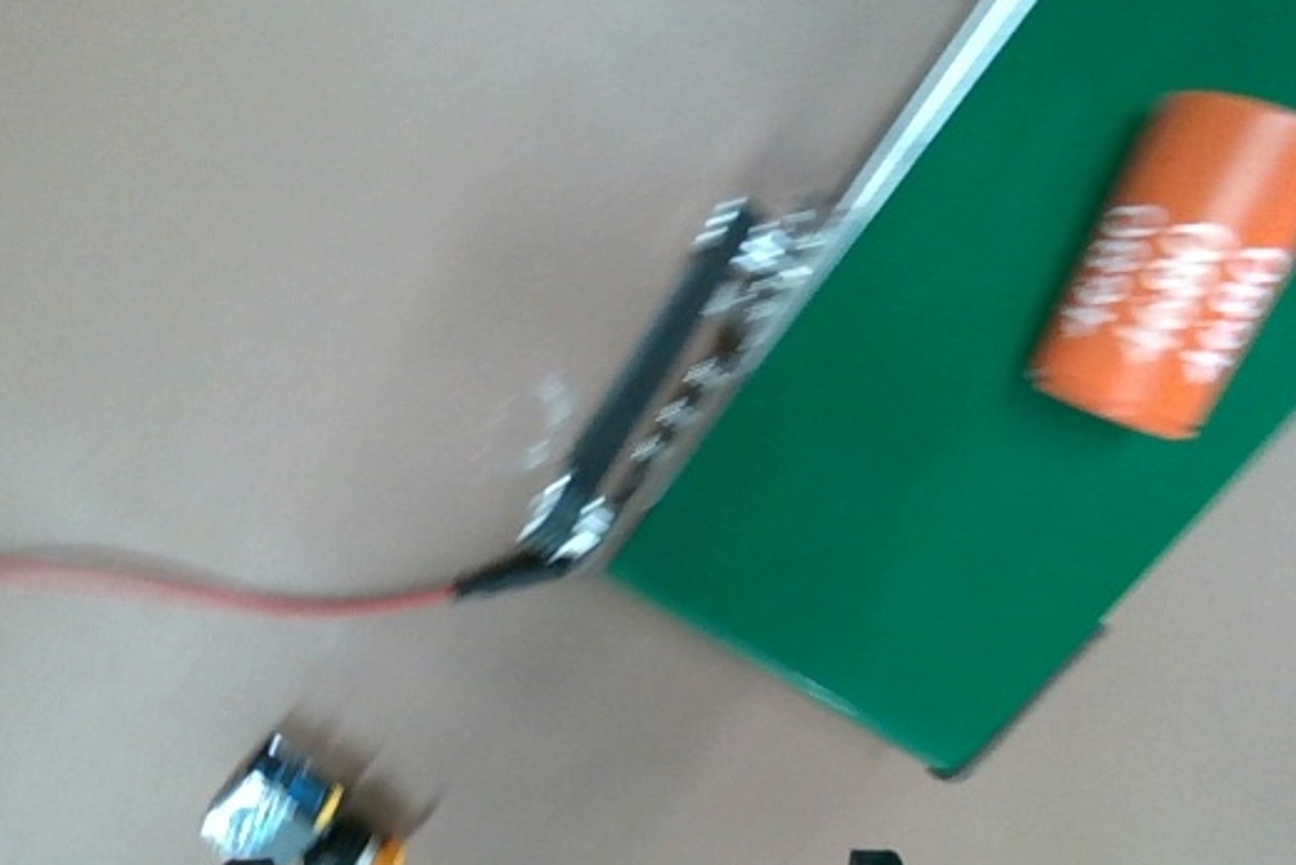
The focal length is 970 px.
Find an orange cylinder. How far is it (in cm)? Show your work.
Location: (1224, 195)
Opposite edges: (1103, 214), (1273, 303)
Size in pixels = sqrt((1273 - 1103)^2 + (303 - 214)^2) = 192 px
Physical size ≈ 5.2 cm
Depth = focal length * physical size / size in pixels = 970 * 5.2 / 192 = 26.3 cm
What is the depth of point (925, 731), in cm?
33.3
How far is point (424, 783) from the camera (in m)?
0.416
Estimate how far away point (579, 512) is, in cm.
30.0
